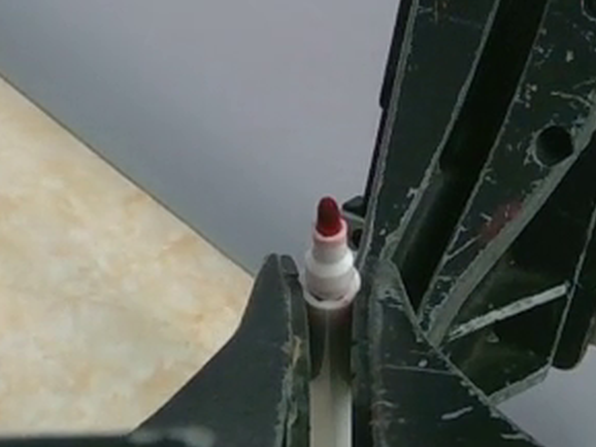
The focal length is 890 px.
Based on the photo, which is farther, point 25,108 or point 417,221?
point 25,108

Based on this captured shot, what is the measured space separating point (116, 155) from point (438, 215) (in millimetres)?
615

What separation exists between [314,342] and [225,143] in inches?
25.02

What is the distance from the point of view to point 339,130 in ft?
2.27

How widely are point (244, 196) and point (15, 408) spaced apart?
0.32 metres

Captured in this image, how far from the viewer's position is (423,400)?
0.286 feet

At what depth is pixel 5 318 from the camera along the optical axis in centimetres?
50.6

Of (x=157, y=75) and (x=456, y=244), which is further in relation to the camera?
(x=157, y=75)

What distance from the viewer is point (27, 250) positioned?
56.1 cm

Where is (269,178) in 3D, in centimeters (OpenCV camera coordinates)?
(-2.3, -3.8, 72.7)

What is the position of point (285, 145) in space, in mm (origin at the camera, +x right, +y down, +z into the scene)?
(-9, -63, 713)

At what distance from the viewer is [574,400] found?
0.69 m

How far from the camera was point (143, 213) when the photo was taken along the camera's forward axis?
65.6cm

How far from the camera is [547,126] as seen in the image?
0.19 meters

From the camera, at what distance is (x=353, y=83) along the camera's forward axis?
67.5cm

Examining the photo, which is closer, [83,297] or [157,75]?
[83,297]

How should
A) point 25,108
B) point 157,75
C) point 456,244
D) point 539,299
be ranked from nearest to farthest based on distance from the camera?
1. point 456,244
2. point 539,299
3. point 25,108
4. point 157,75

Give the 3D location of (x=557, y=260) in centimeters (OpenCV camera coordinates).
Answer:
(6.2, 0.9, 21.2)

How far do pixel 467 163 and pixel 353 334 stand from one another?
0.10 m

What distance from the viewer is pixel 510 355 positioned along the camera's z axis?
218mm

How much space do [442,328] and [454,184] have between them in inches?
1.28

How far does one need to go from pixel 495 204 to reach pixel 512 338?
0.156ft

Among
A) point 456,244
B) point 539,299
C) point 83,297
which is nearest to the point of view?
point 456,244
